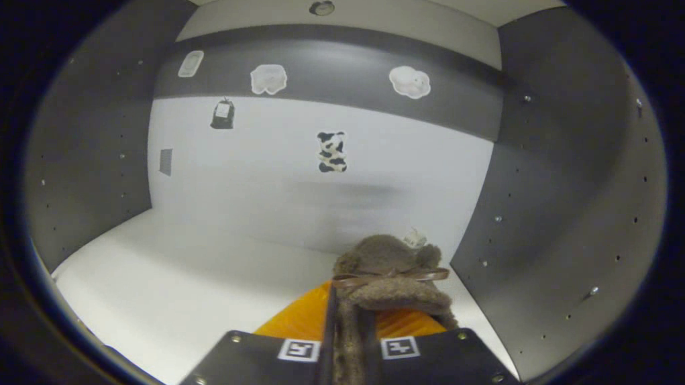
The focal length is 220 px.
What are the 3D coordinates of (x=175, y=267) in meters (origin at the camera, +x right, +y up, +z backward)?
(-0.187, -0.094, -0.172)

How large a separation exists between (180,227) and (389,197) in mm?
297

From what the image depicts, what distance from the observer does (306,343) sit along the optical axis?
0.202 ft

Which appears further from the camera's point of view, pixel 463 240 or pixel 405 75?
pixel 463 240

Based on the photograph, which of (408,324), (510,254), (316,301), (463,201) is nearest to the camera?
(408,324)

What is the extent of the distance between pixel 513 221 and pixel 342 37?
300mm

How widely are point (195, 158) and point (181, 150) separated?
31 millimetres

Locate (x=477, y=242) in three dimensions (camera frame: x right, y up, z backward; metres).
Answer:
(0.172, -0.073, -0.229)

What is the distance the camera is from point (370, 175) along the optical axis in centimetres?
24.0

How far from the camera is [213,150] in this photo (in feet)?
0.759

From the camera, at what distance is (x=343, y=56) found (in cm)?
19.5

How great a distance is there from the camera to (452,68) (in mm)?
194

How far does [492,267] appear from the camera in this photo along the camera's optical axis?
0.187m

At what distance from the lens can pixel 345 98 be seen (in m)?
0.212

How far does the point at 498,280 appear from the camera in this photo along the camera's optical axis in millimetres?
169

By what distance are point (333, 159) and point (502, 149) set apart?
20.9cm

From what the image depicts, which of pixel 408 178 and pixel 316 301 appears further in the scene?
pixel 408 178

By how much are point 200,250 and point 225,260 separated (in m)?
0.040

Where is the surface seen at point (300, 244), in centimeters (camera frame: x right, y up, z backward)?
(-5.4, -7.7, -26.9)

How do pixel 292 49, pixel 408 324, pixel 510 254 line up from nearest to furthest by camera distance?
pixel 408 324 < pixel 510 254 < pixel 292 49

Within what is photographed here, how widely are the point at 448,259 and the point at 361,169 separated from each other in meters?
0.199

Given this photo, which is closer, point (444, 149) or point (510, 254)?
point (510, 254)

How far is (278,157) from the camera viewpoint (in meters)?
0.235
